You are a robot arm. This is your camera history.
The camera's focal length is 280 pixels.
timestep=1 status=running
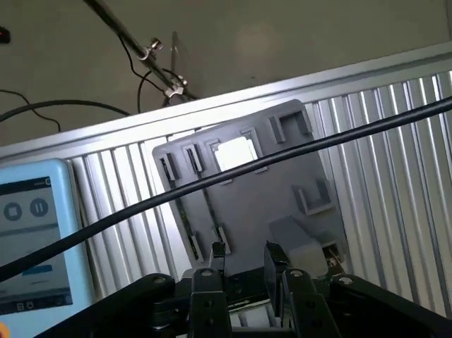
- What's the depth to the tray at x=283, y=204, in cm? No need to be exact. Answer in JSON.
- {"answer_cm": 37}
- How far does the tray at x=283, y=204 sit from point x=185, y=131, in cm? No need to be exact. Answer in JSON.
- {"answer_cm": 16}
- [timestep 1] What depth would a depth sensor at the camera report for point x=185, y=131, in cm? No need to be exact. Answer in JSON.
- {"answer_cm": 37}
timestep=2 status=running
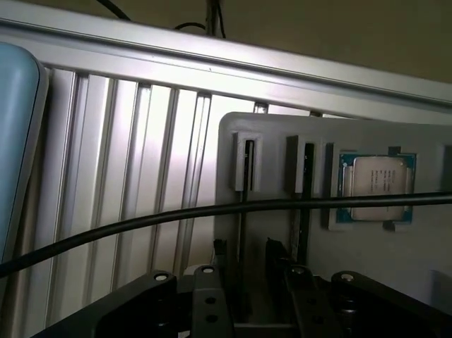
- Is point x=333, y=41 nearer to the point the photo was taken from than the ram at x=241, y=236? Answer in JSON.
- {"answer": false}
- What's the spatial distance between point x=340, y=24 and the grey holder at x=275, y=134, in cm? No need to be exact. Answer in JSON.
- {"answer_cm": 112}
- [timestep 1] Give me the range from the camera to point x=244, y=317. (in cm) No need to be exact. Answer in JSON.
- {"answer_cm": 39}
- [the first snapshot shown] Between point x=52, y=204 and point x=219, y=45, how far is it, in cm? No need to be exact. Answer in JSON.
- {"answer_cm": 105}
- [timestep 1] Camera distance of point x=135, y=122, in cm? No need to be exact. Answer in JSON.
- {"answer_cm": 37}
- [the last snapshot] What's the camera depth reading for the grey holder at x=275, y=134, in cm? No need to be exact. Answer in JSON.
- {"answer_cm": 18}
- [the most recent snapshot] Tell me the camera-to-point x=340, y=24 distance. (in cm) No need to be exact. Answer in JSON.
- {"answer_cm": 107}
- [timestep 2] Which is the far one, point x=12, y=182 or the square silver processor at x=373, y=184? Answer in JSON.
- {"answer": "square silver processor at x=373, y=184"}
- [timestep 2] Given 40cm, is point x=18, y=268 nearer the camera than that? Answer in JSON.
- {"answer": true}
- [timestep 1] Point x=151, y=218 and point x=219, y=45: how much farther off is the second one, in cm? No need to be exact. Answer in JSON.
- {"answer_cm": 81}
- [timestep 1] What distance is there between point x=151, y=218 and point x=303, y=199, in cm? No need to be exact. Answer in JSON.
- {"answer_cm": 20}
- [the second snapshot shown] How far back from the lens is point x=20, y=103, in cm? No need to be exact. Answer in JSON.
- {"answer_cm": 14}
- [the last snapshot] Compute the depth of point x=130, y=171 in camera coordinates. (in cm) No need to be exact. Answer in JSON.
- {"answer_cm": 19}
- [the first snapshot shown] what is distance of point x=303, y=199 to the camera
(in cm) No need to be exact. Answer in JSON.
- {"answer_cm": 33}
